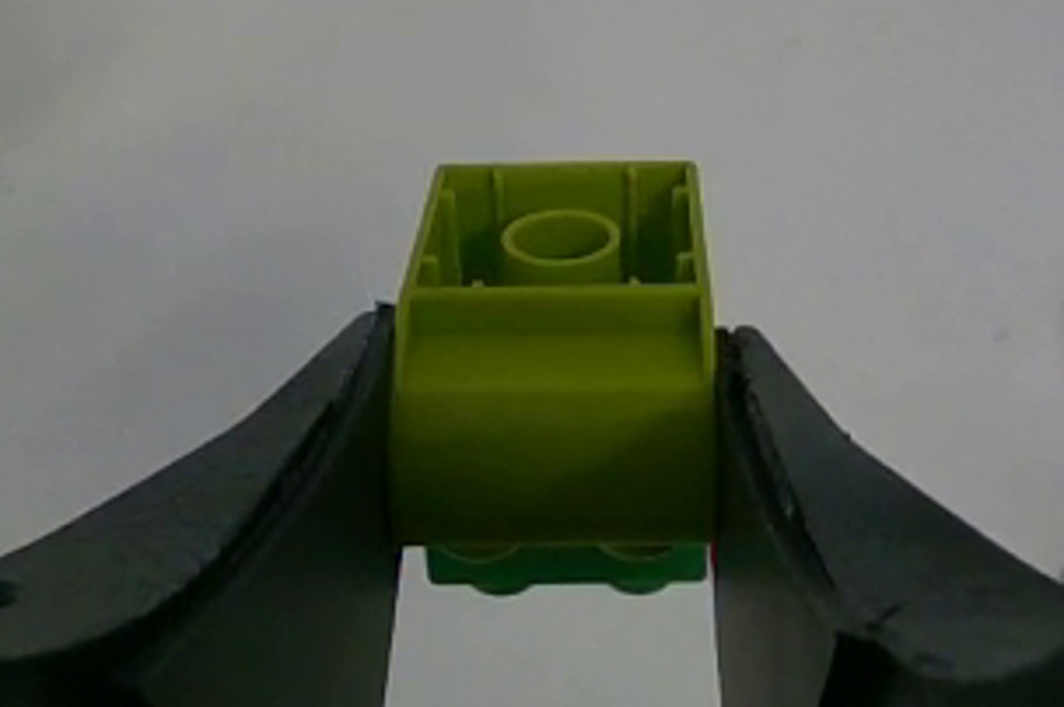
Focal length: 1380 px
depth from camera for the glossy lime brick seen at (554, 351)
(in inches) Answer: ~5.2 inches
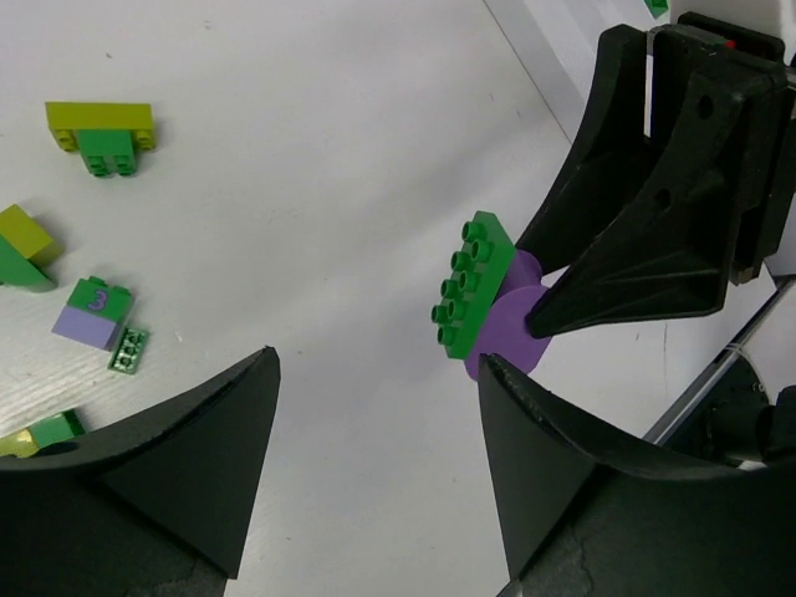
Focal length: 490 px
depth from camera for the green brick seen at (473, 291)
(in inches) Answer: ~8.2 inches
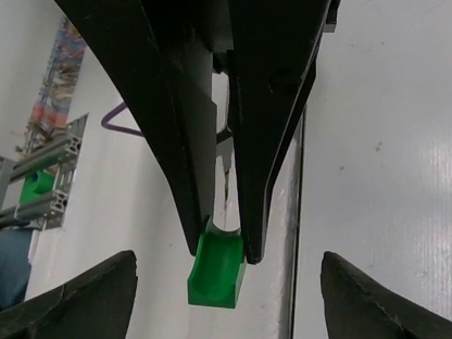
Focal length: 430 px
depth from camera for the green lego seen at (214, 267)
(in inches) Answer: ~5.7 inches
